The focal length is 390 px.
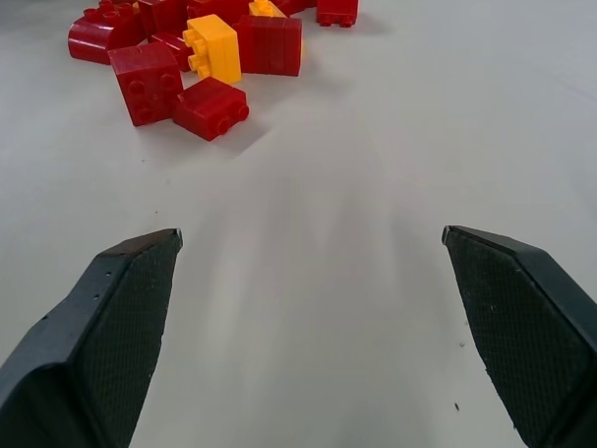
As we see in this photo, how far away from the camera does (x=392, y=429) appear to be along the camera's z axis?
0.381ft

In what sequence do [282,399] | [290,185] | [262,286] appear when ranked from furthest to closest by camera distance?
[290,185] → [262,286] → [282,399]

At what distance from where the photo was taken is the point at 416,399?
0.400ft

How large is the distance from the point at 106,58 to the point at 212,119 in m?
0.11

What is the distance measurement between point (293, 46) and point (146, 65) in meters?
0.09

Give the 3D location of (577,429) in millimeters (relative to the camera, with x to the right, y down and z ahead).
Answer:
(44, 32, 61)

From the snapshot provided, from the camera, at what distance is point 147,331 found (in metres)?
0.08

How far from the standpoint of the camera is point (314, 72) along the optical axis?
0.25 meters

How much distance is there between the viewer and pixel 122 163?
19.1 cm

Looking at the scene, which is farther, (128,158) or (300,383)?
(128,158)

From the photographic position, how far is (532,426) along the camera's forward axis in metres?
0.07

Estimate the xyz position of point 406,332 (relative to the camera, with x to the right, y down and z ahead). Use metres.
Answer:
(0.038, 0.038, 0.136)

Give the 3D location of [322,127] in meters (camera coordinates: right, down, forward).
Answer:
(0.013, -0.054, 0.215)

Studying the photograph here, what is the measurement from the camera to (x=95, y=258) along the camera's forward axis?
0.07 m

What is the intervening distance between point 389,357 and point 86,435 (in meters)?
0.10

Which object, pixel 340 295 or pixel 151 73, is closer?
pixel 340 295

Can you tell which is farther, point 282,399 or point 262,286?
point 262,286

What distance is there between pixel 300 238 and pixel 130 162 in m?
0.10

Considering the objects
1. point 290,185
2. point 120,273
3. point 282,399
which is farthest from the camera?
point 290,185

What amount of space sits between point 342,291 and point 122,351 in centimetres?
9.3

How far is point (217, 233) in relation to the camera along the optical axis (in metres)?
0.17

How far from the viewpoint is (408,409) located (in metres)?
0.12

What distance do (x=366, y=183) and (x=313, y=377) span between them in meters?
0.10
